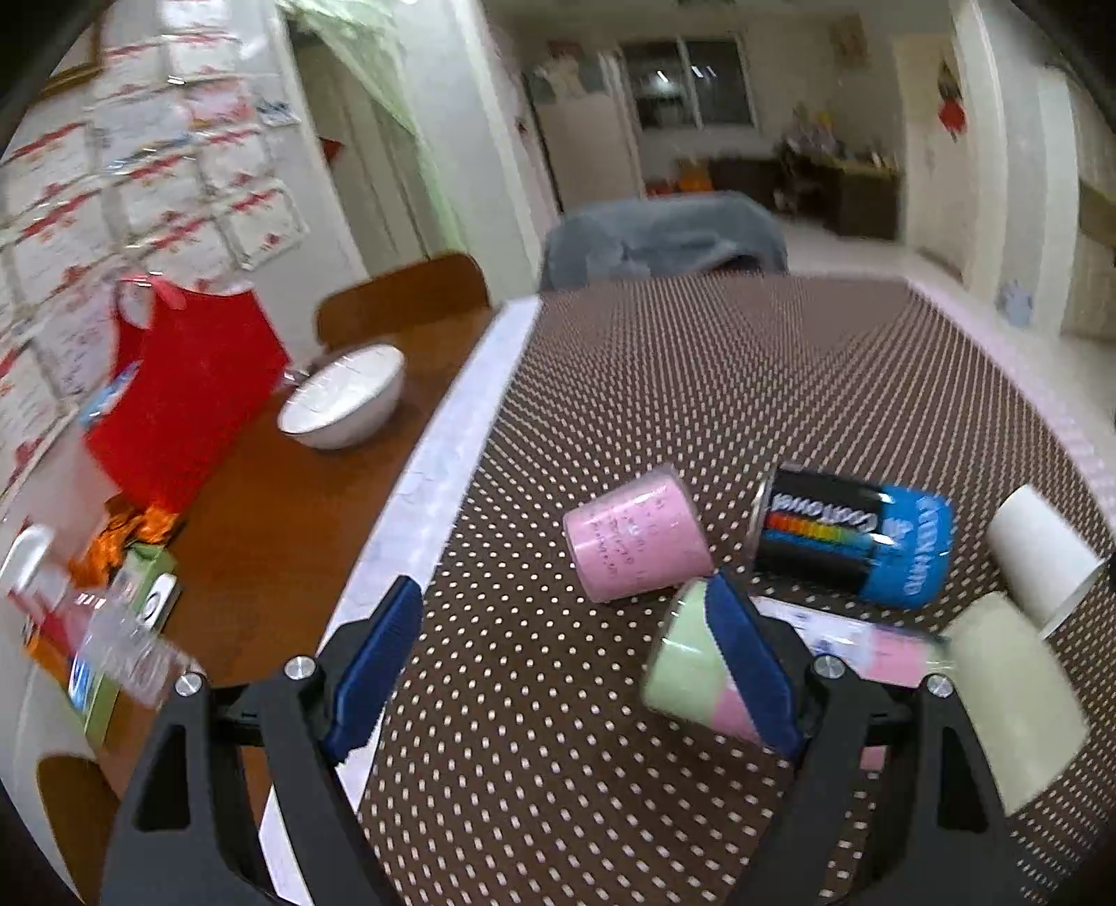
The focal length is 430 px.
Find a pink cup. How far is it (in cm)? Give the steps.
Pixel: (637, 539)
Edge pixels: (572, 557), (697, 516)
Span in pixels = √((697 - 572)² + (557 - 516)²) = 132 px
Real span ≈ 6.5 cm
Distance from the camera = focal length × real span / span in pixels = 430 × 6.5 / 132 = 21.2 cm
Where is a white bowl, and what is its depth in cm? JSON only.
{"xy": [315, 413], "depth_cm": 45.1}
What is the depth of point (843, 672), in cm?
6.6
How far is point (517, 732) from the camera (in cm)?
19.2
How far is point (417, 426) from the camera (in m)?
0.430
